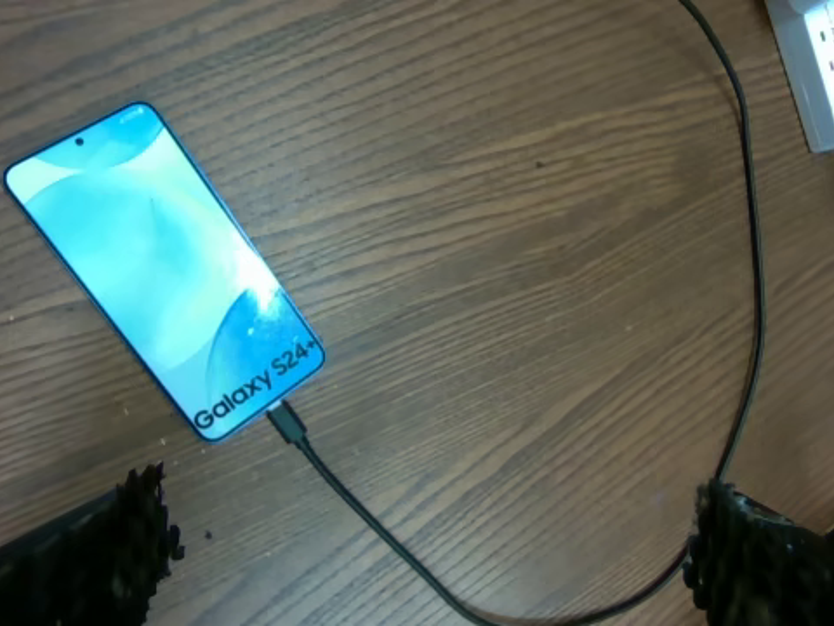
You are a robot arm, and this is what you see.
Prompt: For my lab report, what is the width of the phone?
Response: around 7.6 cm

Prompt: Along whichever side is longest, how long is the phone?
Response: around 15.6 cm

